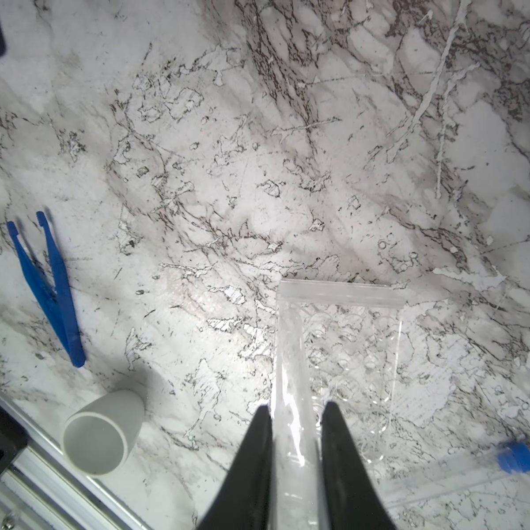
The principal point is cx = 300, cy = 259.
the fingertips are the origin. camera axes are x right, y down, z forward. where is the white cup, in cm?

(-13.2, 6.5, 11.4)

